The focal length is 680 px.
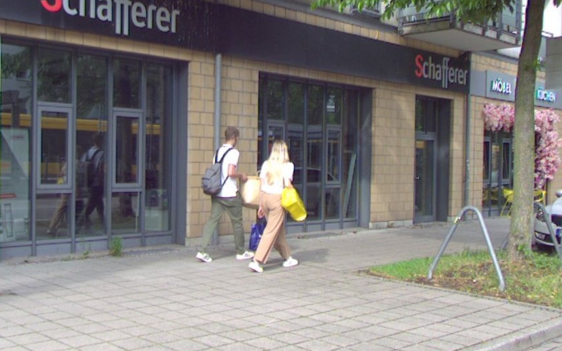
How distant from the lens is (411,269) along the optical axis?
946 centimetres

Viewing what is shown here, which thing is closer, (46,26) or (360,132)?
(46,26)

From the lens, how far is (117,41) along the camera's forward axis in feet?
32.2

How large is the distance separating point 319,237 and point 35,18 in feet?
21.5

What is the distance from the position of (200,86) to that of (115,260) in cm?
336

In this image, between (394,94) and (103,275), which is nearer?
(103,275)

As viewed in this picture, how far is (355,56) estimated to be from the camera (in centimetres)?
1402

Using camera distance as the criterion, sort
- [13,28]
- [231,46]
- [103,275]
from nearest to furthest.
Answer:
[103,275]
[13,28]
[231,46]

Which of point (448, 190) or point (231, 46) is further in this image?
point (448, 190)

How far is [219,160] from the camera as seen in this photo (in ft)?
31.6

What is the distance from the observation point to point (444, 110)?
17758 mm

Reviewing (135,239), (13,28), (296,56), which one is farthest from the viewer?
(296,56)

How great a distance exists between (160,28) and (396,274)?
491 centimetres

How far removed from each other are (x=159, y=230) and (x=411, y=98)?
7467mm

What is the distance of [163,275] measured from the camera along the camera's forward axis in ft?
26.9

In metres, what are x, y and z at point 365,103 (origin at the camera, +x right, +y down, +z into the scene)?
(1.79, -1.51, 15.19)

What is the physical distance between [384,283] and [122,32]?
5.00 m

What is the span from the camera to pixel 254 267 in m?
8.90

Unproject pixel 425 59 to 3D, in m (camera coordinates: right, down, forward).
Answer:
(3.22, -2.55, 16.04)

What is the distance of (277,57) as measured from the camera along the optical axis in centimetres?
1231

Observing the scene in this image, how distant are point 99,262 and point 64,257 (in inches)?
22.6

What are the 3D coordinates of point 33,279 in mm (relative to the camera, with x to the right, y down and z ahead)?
(-2889, 1173, 7581)

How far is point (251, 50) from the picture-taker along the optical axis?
1180 cm
